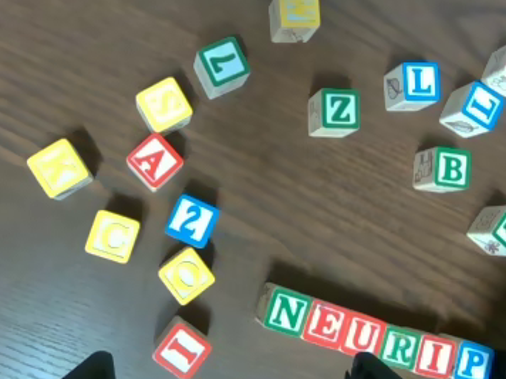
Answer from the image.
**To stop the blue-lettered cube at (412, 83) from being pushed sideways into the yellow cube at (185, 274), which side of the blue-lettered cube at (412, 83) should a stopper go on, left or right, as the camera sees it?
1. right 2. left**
2

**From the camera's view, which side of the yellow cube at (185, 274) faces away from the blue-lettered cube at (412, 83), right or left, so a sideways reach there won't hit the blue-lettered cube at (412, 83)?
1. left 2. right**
1

